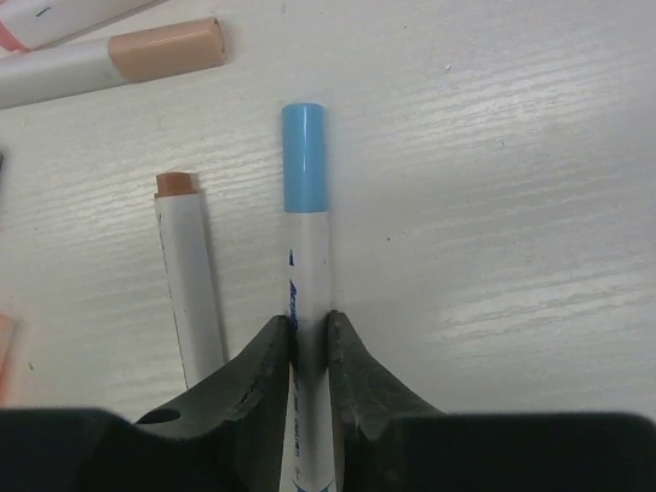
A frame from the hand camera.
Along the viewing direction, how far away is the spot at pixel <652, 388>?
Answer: Roughly 14 centimeters from the viewpoint.
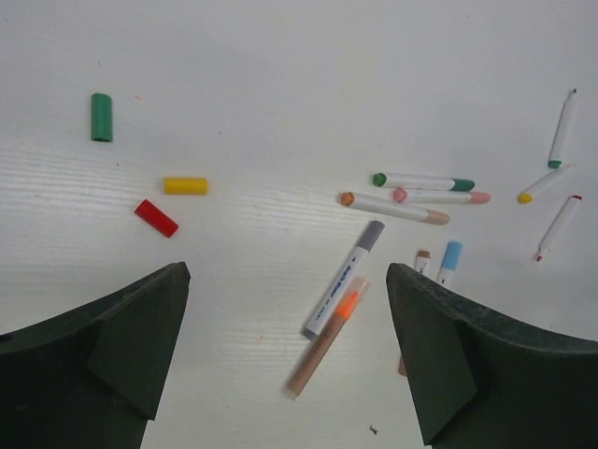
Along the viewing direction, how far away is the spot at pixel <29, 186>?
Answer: Roughly 23 centimeters from the viewpoint.
